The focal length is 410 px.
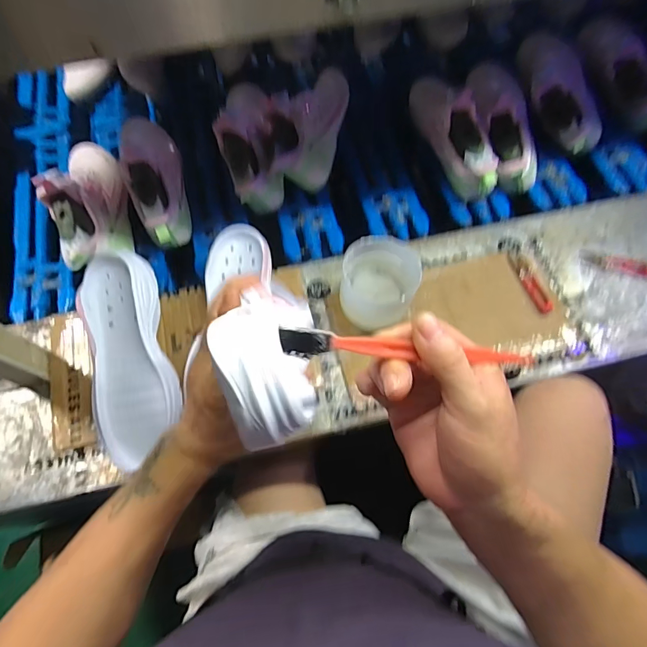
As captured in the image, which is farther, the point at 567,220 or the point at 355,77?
the point at 355,77

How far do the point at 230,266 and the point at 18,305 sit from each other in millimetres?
338

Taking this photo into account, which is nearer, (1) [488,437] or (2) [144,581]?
(1) [488,437]

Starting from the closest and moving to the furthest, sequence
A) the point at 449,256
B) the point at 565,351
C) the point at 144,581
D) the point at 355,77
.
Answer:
the point at 144,581, the point at 565,351, the point at 449,256, the point at 355,77

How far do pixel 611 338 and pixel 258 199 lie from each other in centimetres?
53.7

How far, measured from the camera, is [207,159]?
722mm

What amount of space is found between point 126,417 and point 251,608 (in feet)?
0.89

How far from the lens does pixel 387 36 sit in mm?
785

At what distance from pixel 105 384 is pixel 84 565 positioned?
0.688ft

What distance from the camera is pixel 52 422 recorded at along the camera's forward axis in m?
0.50

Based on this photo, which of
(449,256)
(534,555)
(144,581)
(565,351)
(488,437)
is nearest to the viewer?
(488,437)

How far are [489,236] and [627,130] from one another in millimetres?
374

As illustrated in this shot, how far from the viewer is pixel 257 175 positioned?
2.023 ft

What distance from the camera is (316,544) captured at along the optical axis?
15.76 inches

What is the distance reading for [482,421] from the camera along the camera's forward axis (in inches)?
8.93

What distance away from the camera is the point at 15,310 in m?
0.61

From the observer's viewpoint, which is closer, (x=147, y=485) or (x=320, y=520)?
(x=147, y=485)

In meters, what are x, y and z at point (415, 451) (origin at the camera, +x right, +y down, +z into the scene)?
(0.061, 0.084, 0.271)

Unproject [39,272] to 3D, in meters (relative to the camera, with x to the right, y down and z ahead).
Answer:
(-0.433, -0.078, 0.626)

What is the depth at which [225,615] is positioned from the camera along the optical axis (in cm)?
29.2

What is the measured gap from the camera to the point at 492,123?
0.64 meters

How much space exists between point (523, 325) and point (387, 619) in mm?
411

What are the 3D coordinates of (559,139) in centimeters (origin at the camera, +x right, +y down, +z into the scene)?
(38.8, -30.2, 67.5)
